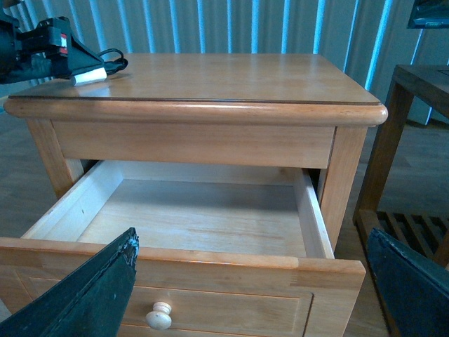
in gripper-cam coordinates, is the round knob an up move or a down move? down
Compute the x-y correction (gripper frame, no approach) needed to point the gripper at the drawer at (228, 266). In millimeters, please. Say it as you would aloud. five millimetres to the left, one hundred twenty-one millimetres down
The round knob sits on which side of the fingers, left or right? left
How far ahead of the fingertips is the drawer at (228, 266), measured along the gripper's pointing direction in millimeters? Say it as you would aloud. ninety-two millimetres
How far should I advance the hand so its fingertips are level with the round knob in millimeters? Say it as you would aloud. eighty-two millimetres
